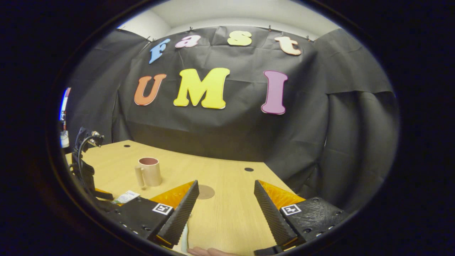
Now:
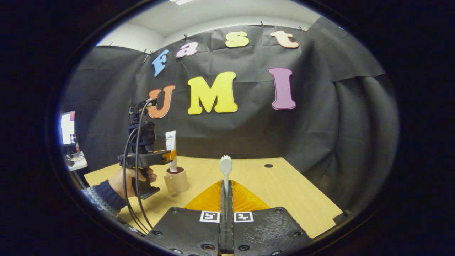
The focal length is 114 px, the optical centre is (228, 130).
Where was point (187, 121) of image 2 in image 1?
[171, 112]
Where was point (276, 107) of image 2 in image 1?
[265, 111]
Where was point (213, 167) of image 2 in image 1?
[190, 163]
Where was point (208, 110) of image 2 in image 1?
[194, 103]
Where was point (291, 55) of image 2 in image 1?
[290, 61]
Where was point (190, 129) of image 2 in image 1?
[173, 120]
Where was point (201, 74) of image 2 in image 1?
[195, 66]
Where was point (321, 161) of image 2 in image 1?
[303, 171]
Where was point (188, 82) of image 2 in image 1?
[180, 73]
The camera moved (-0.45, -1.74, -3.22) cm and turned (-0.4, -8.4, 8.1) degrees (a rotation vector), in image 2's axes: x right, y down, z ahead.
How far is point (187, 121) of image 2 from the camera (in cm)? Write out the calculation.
Same point in image 1: (171, 112)
Lens distortion: too large to triangulate
Depth by eye ≈ 79.4 cm
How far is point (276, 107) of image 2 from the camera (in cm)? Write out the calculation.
Same point in image 1: (265, 111)
Lens distortion: too large to triangulate
Depth by eye ≈ 63.7 cm
